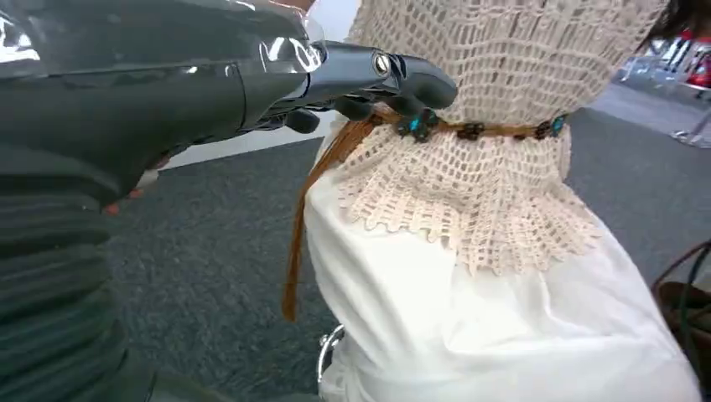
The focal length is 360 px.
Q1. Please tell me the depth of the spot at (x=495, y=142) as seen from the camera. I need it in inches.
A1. Close to 14 in.

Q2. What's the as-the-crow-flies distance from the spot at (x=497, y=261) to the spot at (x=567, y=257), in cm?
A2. It's about 8 cm.

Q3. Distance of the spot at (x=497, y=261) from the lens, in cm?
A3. I'd say 34 cm.

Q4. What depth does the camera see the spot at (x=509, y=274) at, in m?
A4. It's roughly 0.33 m from the lens.

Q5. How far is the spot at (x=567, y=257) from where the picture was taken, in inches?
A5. Around 14 in.

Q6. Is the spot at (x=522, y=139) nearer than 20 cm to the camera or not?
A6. Nope

